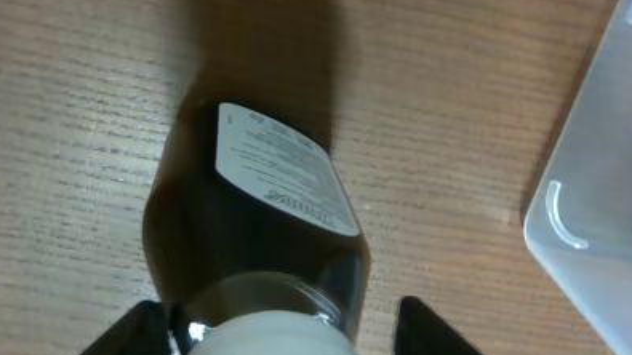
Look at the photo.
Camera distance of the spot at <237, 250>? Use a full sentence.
The range from the camera to the spot at <237, 250> is 9.2 centimetres.
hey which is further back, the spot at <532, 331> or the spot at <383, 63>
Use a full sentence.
Of the spot at <532, 331> and the spot at <383, 63>, the one with the larger depth is the spot at <532, 331>.
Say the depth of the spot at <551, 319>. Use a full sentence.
The spot at <551, 319> is at a depth of 21.3 centimetres.
